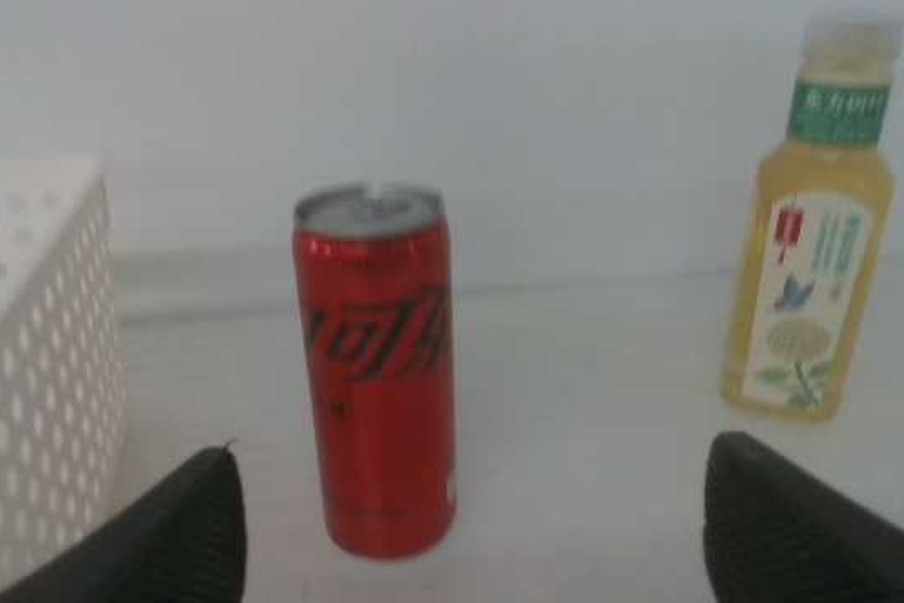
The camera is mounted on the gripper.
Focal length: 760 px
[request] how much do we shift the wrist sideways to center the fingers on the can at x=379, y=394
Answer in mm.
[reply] 29 millimetres to the left
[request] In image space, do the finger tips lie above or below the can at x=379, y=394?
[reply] below
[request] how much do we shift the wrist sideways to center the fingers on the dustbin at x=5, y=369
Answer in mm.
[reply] 136 millimetres to the left
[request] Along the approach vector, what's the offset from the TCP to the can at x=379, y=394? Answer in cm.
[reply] approx. 13.4 centimetres
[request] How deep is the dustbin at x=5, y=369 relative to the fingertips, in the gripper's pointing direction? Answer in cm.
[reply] approx. 10.5 centimetres
